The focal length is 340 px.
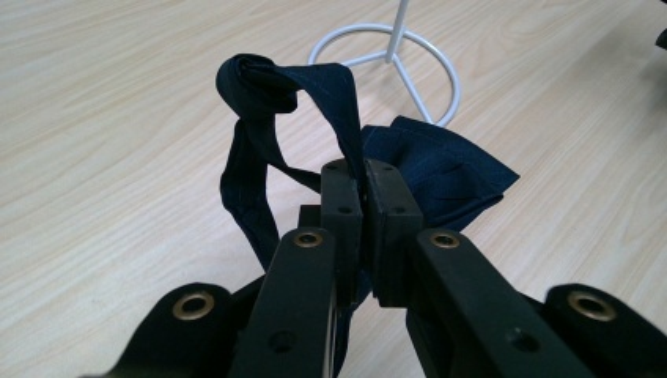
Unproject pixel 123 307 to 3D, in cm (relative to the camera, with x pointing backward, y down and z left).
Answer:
(-20.3, 7.1, 12.6)

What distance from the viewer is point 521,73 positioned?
331 mm

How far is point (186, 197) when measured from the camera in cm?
23.9

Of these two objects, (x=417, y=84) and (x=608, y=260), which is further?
(x=417, y=84)

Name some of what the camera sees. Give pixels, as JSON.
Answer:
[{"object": "dark navy cloth bow tie", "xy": [439, 169]}]

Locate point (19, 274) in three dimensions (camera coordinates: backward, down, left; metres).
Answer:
(-0.205, 0.052, 0.190)

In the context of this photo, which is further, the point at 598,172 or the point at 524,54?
the point at 524,54

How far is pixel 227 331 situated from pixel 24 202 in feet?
0.82

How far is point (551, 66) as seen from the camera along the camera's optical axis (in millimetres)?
341

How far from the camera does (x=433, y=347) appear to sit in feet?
0.23

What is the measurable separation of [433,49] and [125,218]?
0.30 metres

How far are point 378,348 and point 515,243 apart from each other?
0.13 meters

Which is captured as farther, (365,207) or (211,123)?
(211,123)

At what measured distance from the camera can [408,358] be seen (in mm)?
207

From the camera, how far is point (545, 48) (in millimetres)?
352

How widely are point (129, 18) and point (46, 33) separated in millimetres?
67

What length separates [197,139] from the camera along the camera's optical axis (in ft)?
0.85

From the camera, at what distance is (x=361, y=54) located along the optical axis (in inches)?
12.56
